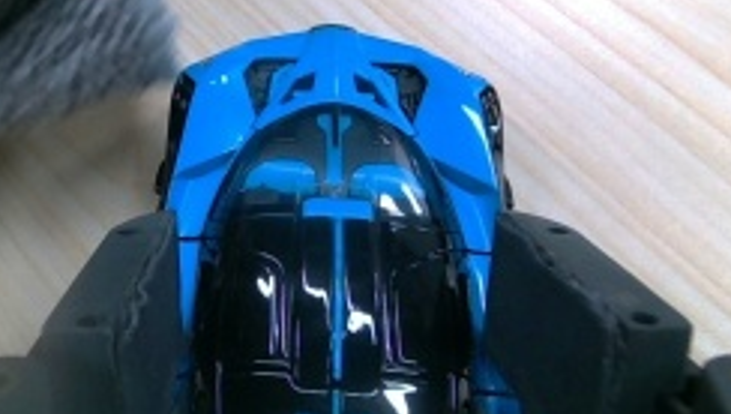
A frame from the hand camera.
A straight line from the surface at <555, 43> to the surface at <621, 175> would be 4.2 cm long.
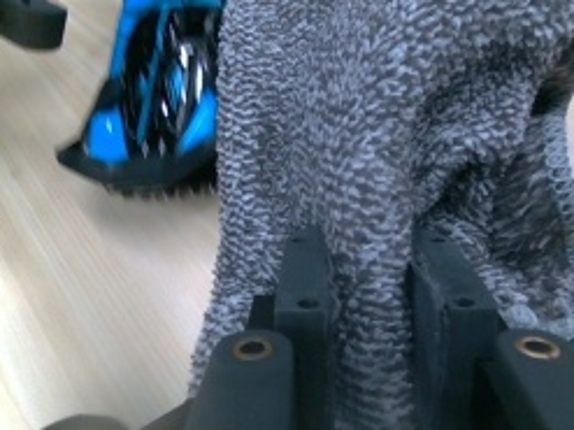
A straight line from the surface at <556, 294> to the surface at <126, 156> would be 15.8 cm long.
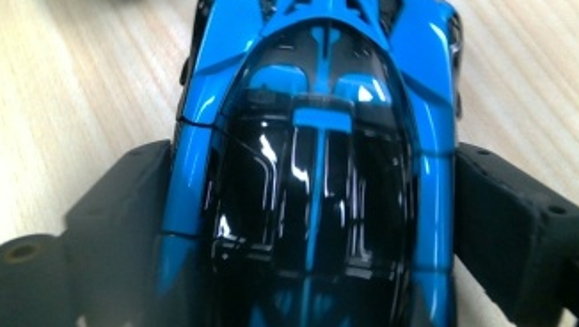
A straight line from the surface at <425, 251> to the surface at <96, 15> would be 11.9 cm long.
